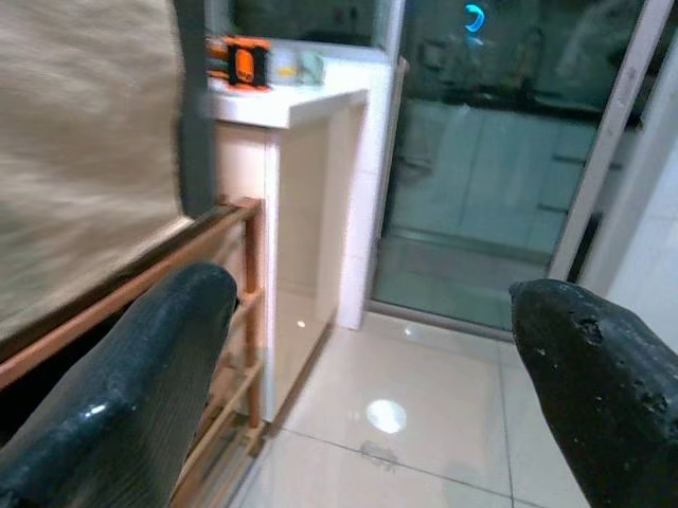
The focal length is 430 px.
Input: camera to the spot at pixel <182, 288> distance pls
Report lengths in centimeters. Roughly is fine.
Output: 8 cm
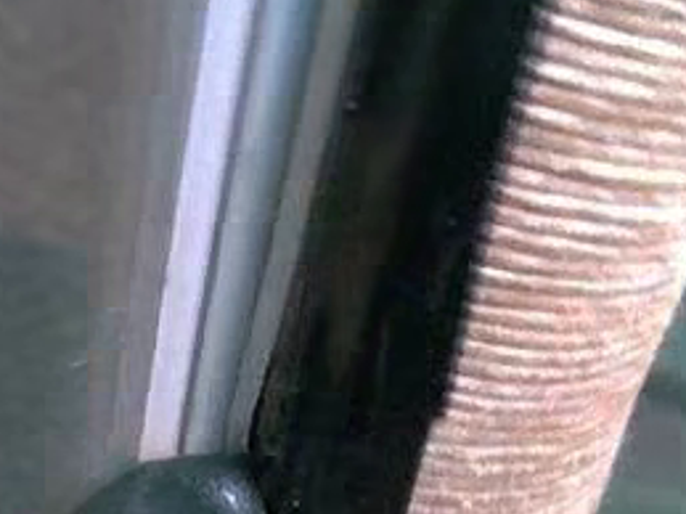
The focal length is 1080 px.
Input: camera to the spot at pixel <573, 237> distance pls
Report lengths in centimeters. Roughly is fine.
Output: 9 cm
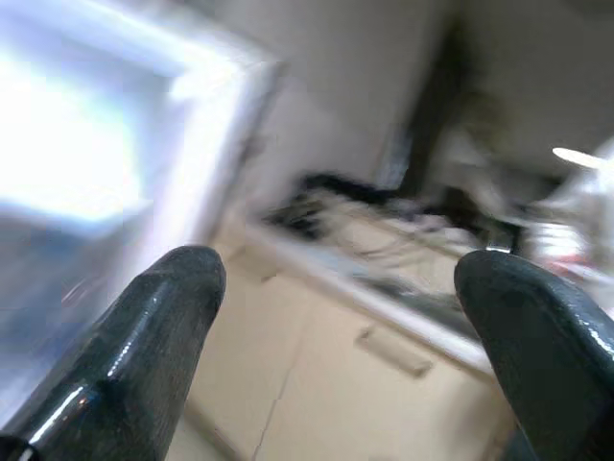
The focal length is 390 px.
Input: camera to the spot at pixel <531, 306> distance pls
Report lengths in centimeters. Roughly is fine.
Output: 7 cm
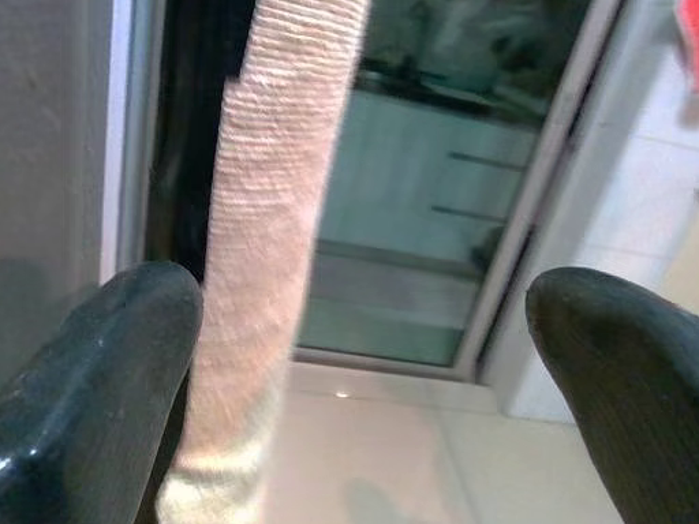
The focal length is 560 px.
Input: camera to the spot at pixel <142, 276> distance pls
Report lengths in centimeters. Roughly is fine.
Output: 9 cm
